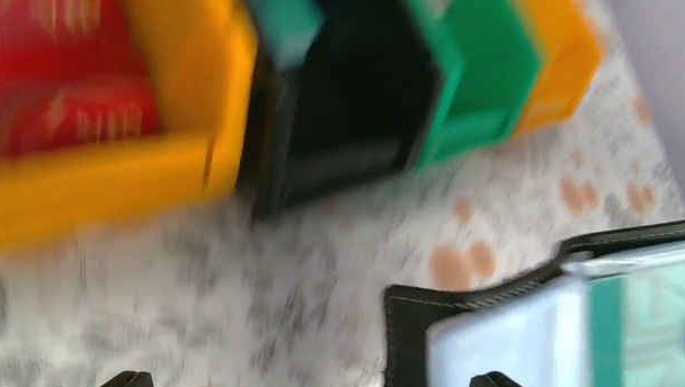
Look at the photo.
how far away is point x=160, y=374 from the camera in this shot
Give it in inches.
8.0 inches

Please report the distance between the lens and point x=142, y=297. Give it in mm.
208 millimetres

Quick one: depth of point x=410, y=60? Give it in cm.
27.7 centimetres

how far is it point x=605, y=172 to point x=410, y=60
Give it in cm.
37.8 centimetres

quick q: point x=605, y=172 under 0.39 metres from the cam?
No

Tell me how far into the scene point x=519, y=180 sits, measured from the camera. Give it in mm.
439 millimetres

